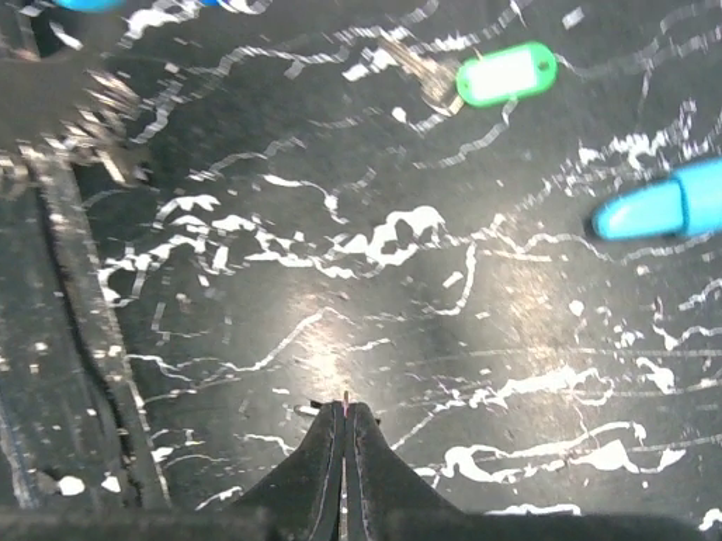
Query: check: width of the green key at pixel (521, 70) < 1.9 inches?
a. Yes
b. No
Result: a
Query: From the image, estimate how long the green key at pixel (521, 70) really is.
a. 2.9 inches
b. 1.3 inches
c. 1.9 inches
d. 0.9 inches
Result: c
